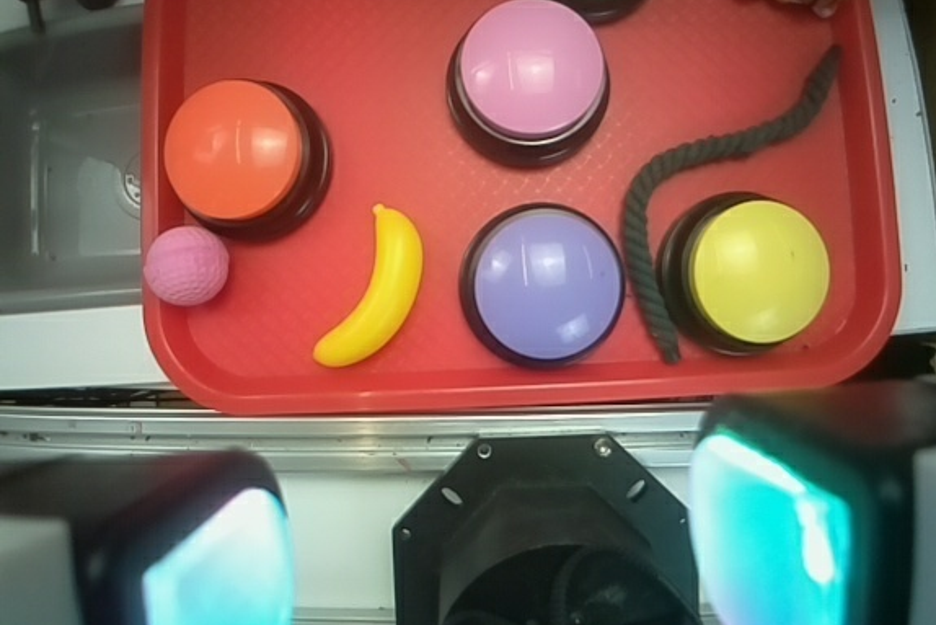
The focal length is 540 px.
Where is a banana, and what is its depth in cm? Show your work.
Position in the image: (374, 286)
Opposite edges: (347, 366), (409, 219)
Span in the image = sqrt((409 - 347)**2 + (366 - 219)**2) = 160 px
Real span ~ 8.6 cm
Depth = focal length * real span / span in the image = 540 * 8.6 / 160 = 29.0 cm
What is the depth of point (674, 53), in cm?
31.7
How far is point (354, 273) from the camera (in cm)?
30.3
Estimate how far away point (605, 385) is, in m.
0.292
